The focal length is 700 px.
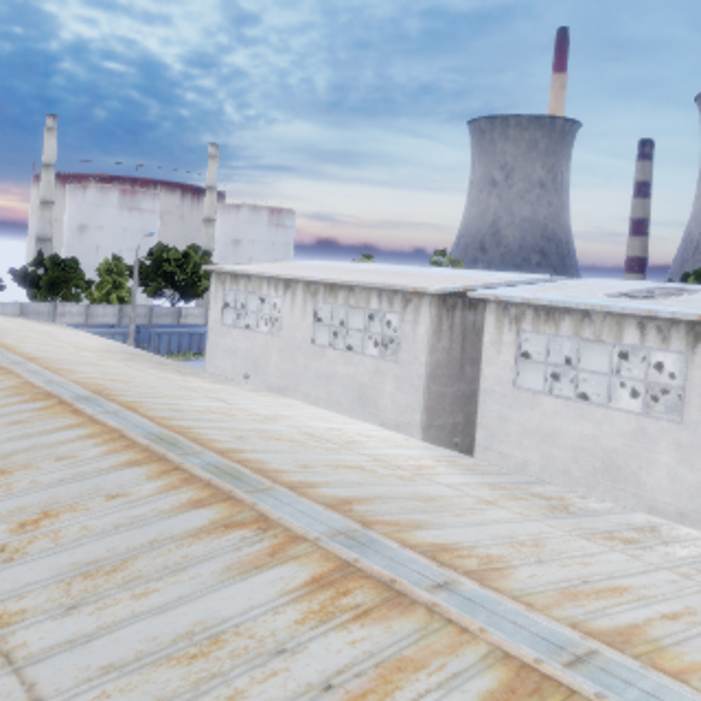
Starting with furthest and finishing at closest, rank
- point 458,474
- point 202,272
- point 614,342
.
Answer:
point 202,272, point 614,342, point 458,474

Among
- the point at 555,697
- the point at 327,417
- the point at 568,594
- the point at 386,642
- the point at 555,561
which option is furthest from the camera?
the point at 327,417

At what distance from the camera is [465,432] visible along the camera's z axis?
30531 millimetres

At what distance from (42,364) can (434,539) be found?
12.1 metres

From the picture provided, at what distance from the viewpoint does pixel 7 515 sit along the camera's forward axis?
26.9 ft

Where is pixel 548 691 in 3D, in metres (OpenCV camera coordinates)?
(1.40, 2.44, 5.58)

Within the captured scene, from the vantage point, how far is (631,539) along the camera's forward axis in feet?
33.9

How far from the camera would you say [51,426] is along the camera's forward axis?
38.0 feet

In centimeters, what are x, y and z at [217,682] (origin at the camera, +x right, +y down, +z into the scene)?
(-103, 247, 552)

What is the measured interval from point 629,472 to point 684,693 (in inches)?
703

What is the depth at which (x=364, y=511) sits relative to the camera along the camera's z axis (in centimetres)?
902

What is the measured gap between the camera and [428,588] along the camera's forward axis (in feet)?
22.8

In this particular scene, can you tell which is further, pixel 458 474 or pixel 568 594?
pixel 458 474

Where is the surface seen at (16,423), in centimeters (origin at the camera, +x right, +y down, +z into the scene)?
(-574, 123, 1168)

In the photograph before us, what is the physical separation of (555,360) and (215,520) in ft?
76.1

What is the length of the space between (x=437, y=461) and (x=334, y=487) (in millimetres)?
4148

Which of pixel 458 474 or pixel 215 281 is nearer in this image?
pixel 458 474

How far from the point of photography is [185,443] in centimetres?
1096

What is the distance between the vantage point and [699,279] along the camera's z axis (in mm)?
54992

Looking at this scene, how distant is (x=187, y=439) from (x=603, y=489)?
16.0 metres

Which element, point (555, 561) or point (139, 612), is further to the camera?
point (555, 561)

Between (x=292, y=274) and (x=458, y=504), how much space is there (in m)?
24.3

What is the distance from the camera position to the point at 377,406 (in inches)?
1189
